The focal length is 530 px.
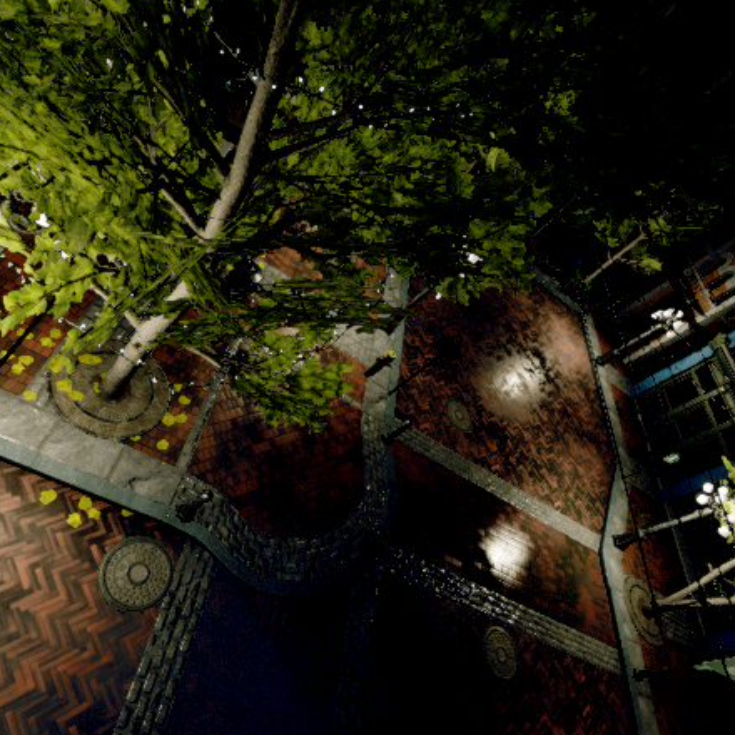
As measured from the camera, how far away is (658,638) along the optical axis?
14.6m

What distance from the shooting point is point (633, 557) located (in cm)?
1603

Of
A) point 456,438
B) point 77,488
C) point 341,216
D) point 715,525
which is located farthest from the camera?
point 715,525

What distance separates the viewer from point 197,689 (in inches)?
296

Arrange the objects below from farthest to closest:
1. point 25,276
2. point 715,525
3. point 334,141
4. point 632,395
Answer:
point 632,395 > point 715,525 > point 25,276 > point 334,141

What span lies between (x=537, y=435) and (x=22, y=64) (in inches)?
611

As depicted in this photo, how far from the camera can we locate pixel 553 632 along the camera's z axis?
12.4 meters

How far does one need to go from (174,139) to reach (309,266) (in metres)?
7.93

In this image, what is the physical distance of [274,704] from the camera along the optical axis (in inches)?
315

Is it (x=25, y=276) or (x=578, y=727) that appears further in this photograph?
(x=578, y=727)

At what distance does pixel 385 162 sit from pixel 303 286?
5.06ft

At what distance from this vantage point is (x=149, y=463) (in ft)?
28.1

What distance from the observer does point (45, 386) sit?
26.9 ft

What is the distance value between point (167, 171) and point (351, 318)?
6.39 ft

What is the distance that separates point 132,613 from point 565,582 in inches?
413

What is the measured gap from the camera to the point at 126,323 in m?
9.59

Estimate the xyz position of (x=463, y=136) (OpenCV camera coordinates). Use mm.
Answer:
(646, -1553, 3537)

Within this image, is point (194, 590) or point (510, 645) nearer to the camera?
point (194, 590)

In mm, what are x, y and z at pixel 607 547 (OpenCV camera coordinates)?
(6911, 5144, 15368)

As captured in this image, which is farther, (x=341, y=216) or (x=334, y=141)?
(x=334, y=141)

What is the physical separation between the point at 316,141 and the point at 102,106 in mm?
1841

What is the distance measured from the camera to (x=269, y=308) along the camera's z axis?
16.1 feet

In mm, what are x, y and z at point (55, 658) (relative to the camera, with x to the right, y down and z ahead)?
(-3848, 3598, 6756)
